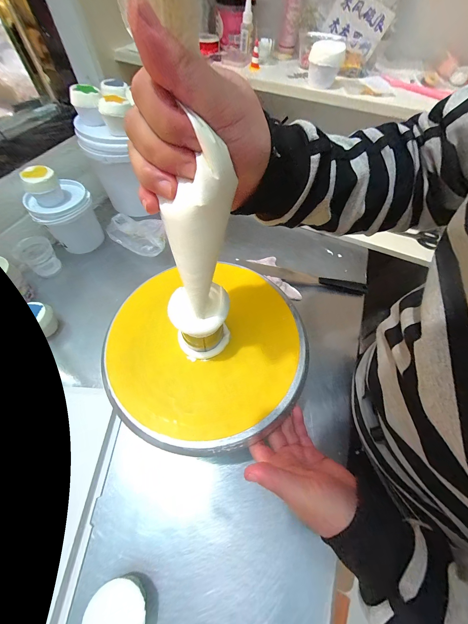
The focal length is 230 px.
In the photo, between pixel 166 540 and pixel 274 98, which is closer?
pixel 166 540

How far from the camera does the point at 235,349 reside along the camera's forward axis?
327mm

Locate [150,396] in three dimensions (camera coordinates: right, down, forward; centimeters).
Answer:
(-10.6, 10.7, 28.8)

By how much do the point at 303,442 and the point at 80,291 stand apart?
0.554 metres

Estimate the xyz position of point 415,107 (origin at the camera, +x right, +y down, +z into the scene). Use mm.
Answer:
(378, -429, 481)

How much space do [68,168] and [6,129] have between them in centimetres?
12.4

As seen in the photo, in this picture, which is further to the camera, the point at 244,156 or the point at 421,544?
the point at 421,544

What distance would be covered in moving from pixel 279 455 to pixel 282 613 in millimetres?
216

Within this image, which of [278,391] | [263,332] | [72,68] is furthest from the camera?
[72,68]

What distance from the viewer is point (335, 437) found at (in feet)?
1.298

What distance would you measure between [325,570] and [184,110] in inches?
20.75

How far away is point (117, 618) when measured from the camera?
0.834 feet

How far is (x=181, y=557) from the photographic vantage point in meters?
0.313

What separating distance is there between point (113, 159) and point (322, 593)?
0.832 m

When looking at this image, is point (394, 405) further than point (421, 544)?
Yes

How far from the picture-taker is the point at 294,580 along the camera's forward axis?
12.41 inches

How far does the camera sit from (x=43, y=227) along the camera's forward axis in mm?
508

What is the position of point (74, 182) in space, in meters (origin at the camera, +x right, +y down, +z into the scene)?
(-0.368, -0.300, 0.510)

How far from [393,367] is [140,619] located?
15.61 inches

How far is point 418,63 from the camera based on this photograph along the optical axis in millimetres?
502

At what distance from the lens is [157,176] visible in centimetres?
14.4

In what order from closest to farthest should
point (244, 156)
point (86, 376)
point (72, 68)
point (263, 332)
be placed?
point (244, 156) < point (263, 332) < point (86, 376) < point (72, 68)

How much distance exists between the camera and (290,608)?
11.77 inches
